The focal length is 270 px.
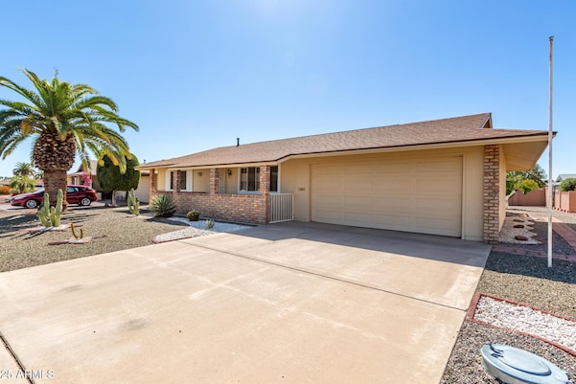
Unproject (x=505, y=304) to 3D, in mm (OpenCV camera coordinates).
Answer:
(3054, 1570, 3683)

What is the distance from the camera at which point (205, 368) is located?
239 cm

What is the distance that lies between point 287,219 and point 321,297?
7.87 m

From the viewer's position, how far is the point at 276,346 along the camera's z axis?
8.91 ft

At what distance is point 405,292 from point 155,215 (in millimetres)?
11767

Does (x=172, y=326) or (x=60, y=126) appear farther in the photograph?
(x=60, y=126)

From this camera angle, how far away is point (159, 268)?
17.3 feet

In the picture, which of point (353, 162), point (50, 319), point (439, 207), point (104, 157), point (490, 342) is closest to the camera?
point (490, 342)

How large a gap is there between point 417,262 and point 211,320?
14.2ft

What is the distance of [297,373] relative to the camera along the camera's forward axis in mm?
2308

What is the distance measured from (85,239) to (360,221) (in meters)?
8.89

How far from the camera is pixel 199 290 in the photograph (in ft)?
13.7

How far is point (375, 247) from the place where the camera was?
6910 millimetres

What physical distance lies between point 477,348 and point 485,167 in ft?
21.0

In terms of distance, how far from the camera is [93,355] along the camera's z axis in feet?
8.46

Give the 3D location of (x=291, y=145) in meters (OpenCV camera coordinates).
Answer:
(0.21, -2.36, 13.25)

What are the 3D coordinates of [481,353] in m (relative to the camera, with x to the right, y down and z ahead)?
(1.82, 1.52, 2.48)

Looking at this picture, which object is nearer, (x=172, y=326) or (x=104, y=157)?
(x=172, y=326)

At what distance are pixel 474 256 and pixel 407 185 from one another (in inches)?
137

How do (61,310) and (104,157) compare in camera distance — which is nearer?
(61,310)

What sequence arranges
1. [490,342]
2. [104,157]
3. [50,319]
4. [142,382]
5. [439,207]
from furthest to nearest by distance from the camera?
[104,157] > [439,207] > [50,319] > [490,342] > [142,382]

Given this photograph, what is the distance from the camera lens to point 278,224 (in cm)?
1073

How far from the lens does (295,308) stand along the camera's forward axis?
3.54m
